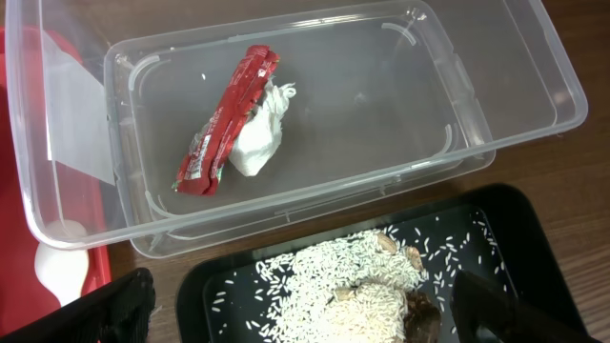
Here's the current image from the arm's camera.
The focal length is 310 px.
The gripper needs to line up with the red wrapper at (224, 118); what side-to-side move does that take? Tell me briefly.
Estimate: 6 centimeters left.
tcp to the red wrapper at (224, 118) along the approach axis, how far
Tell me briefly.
14 centimeters ahead.
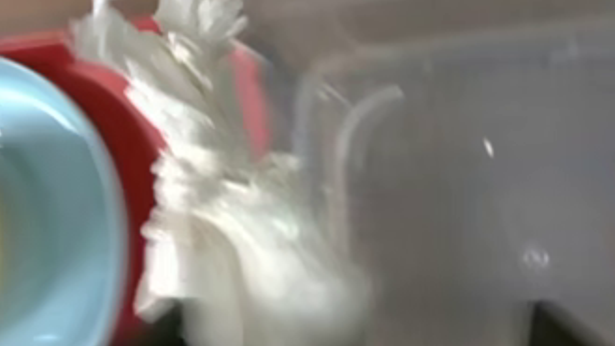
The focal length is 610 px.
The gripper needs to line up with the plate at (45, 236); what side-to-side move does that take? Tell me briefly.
Estimate: 14 centimeters left.
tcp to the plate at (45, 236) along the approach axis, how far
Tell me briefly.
15 centimeters ahead.
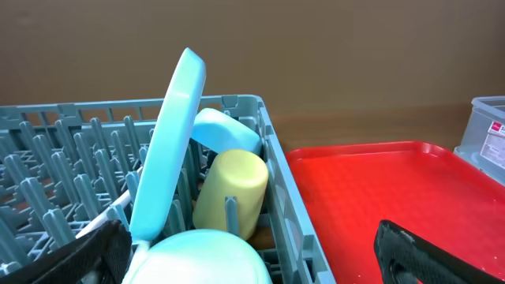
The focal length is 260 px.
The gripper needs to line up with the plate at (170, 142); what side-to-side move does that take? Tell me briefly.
Estimate: 6 centimeters left.
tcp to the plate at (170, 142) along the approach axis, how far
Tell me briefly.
9 centimeters ahead.
